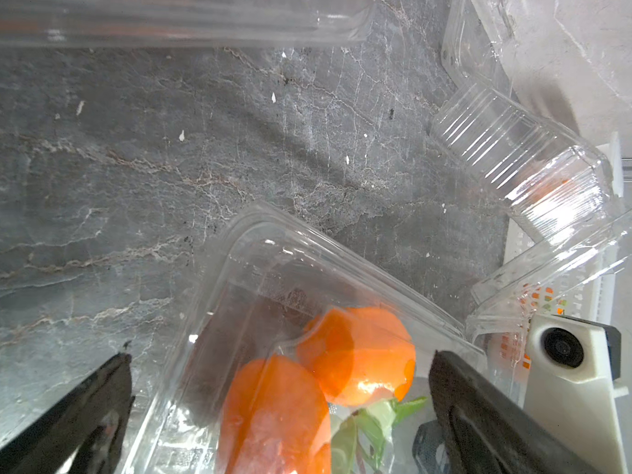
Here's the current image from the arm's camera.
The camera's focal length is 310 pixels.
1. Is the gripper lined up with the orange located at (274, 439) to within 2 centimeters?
No.
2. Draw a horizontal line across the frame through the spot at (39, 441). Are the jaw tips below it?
No.
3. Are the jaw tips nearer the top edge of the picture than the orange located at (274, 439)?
Yes.
